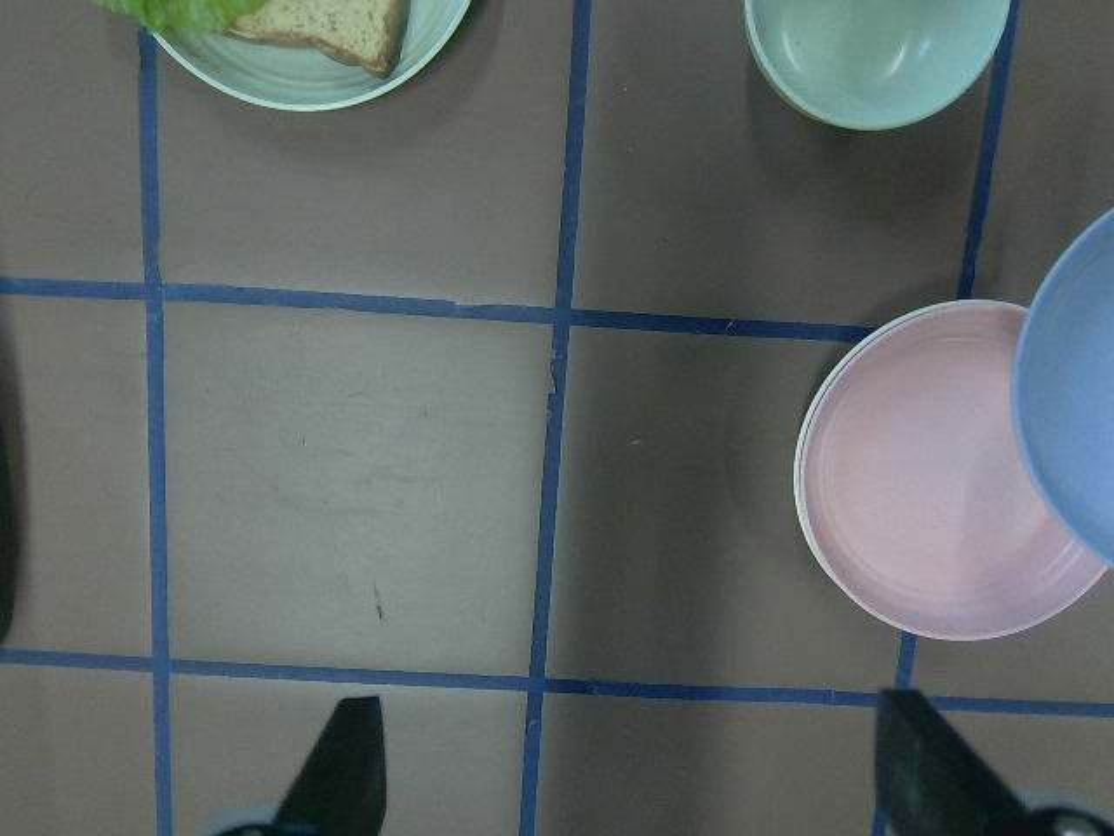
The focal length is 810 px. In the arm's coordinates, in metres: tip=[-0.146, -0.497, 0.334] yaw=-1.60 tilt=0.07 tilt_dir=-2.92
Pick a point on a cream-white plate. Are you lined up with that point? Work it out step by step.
Cream-white plate: pixel (272, 77)
Spot straight below the gripper: (571, 415)
Offset right in the image: about -0.167 m
Offset up in the image: about 0.196 m
Image right, in the arm's axes = (cos(yaw), sin(yaw)) = (cos(-1.60), sin(-1.60)) = (-0.029, -1.000)
Image up, in the arm's axes = (-sin(yaw), cos(yaw)) = (1.000, -0.029)
Move = offset right * image right + offset up * image up = -0.167 * (-0.029, -1.000) + 0.196 * (1.000, -0.029) = (0.201, 0.161) m
Goal = tip + move = (-0.146, -0.497) + (0.201, 0.161) = (0.055, -0.336) m
Length of the move = sqrt(0.201^2 + 0.161^2) = 0.258 m
Lined up (within 0.02 m)? 0.258 >= 0.02, so no
